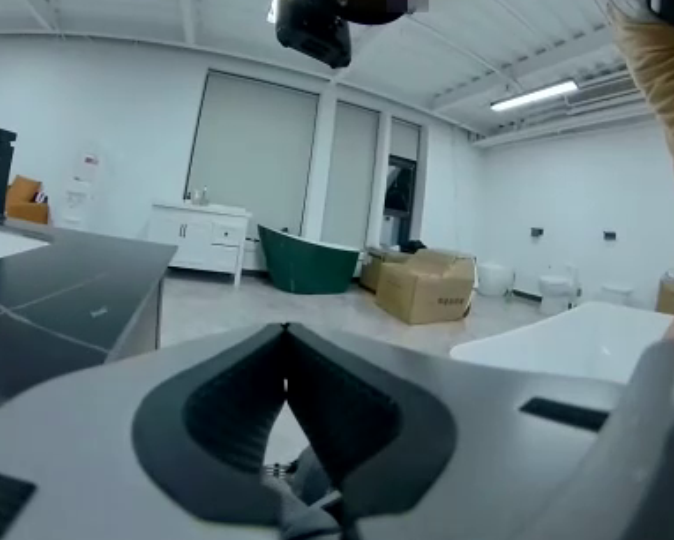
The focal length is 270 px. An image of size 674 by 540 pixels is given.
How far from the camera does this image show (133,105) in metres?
2.075

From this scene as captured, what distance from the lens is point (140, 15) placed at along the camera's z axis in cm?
148.1

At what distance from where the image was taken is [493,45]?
207.6 cm

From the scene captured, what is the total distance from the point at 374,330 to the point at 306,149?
2394 mm

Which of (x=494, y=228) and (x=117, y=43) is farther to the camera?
(x=494, y=228)

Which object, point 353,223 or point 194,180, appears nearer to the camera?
point 194,180

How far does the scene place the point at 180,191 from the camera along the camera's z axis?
261.5 centimetres

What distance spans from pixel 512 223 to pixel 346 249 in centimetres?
307.3

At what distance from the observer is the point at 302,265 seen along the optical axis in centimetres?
276.9

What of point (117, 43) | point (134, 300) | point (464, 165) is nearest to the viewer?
point (134, 300)

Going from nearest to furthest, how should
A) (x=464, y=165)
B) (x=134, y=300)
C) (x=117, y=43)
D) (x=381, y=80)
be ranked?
(x=134, y=300) < (x=117, y=43) < (x=381, y=80) < (x=464, y=165)

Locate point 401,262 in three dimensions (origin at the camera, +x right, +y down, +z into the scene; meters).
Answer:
(0.749, -0.080, 3.184)

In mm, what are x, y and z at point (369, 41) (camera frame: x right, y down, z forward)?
(448, -2256, 2095)

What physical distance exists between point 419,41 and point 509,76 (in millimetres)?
1135

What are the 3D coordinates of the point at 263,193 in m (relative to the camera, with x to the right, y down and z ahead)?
(-0.906, -0.946, 3.145)

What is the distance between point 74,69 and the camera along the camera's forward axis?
157.3 cm

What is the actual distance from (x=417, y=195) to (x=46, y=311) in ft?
14.700

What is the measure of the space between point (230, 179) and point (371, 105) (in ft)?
7.603

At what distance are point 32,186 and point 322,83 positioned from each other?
3.936m

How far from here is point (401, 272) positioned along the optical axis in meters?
2.614

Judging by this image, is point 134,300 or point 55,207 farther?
point 55,207

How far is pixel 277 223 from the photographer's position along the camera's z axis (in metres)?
3.328

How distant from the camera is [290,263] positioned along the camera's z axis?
274.4 centimetres
